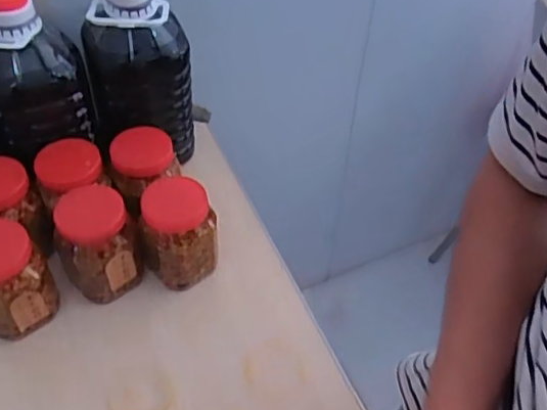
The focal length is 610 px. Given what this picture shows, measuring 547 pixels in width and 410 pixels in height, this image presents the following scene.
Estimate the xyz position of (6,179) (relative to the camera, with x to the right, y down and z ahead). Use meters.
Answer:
(-0.290, -0.028, 0.675)

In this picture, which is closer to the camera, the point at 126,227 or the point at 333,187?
the point at 126,227

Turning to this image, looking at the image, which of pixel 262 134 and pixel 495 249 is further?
pixel 262 134

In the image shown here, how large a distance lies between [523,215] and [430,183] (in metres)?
1.31

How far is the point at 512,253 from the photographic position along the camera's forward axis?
412mm

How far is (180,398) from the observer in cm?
62.9

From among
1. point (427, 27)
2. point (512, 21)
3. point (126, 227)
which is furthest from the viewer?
point (512, 21)

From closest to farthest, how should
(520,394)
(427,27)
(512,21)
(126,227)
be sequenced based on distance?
1. (520,394)
2. (126,227)
3. (427,27)
4. (512,21)

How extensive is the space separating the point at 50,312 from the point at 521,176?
51.5cm

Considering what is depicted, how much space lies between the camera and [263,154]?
1472 mm

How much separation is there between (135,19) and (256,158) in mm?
787

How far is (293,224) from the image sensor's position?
1.59 meters

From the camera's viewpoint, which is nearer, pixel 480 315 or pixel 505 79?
pixel 480 315

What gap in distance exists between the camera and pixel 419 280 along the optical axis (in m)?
1.60

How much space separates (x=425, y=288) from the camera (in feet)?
5.11

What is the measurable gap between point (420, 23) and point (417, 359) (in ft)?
2.92

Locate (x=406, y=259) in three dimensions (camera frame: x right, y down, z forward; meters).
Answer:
(0.369, 0.150, 1.674)

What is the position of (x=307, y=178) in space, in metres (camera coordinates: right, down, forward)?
(0.085, -0.067, 1.529)

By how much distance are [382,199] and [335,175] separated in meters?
0.21

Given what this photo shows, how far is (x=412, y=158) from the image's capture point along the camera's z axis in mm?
1592

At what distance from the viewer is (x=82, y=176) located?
705 mm

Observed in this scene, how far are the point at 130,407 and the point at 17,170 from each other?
28.5 cm

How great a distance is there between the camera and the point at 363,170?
157.3 centimetres
